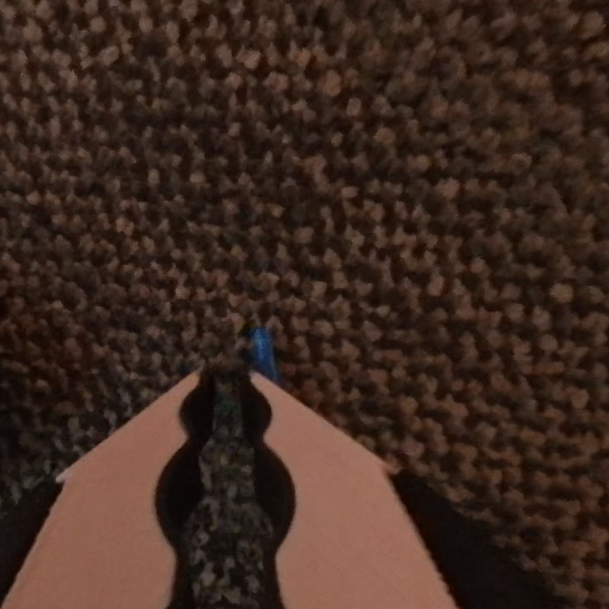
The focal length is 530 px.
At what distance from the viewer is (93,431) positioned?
0.152 metres

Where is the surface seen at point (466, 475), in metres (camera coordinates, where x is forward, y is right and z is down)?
(0.149, 0.045, 0.049)

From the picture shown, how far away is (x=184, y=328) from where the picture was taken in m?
0.153

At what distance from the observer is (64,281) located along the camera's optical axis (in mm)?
155

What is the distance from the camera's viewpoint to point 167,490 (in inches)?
3.41

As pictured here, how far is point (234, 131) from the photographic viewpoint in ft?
0.511

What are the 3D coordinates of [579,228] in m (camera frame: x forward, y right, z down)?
(0.152, 0.067, -0.015)

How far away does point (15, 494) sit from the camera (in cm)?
15.2

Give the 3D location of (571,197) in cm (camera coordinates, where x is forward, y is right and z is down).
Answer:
(15.3, 6.4, -2.3)

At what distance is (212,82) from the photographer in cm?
15.7

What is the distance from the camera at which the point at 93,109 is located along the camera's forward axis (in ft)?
0.515

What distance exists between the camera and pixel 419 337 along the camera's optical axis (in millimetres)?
152
